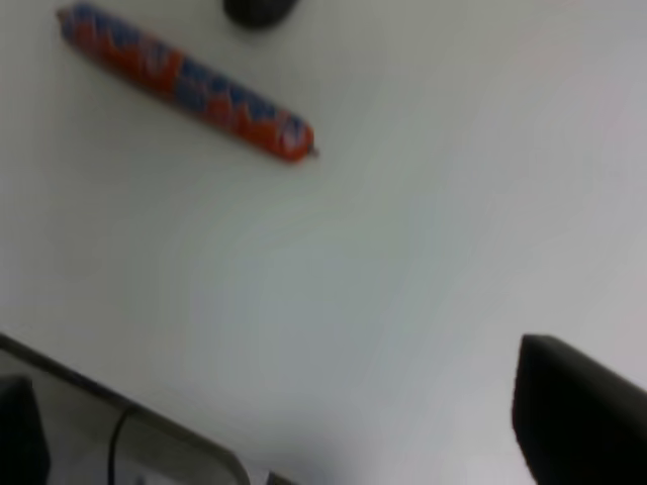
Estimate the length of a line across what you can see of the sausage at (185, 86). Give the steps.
Actual span ≈ 2.6 cm
Opposite edges: (176, 104), (198, 63)
Apparent span = sqrt((198 - 176)^2 + (104 - 63)^2) = 47 px
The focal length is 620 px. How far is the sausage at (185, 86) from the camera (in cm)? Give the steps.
Distance = focal length * actual span / apparent span = 620 * 2.6 / 47 = 34.3 cm
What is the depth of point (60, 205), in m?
0.374
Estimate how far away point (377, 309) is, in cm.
36.7
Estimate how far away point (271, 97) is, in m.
0.374
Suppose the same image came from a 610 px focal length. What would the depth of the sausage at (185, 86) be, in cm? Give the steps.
Distance = focal length * actual span / apparent span = 610 * 2.6 / 47 = 33.7 cm
